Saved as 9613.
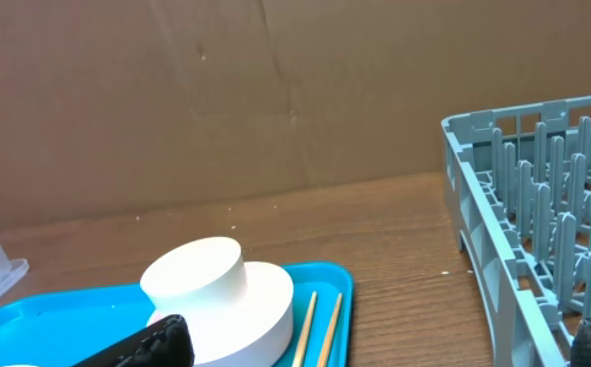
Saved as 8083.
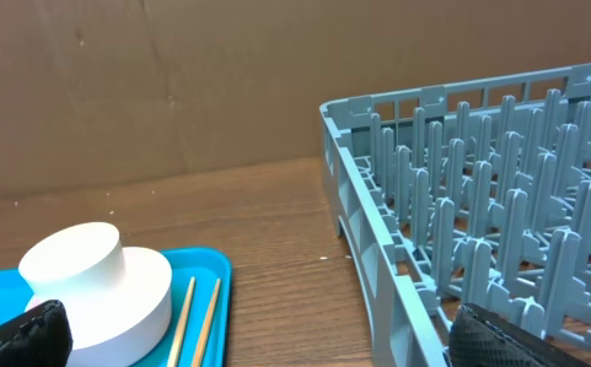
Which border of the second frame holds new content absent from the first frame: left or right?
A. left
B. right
B
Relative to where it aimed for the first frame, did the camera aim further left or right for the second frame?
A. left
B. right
B
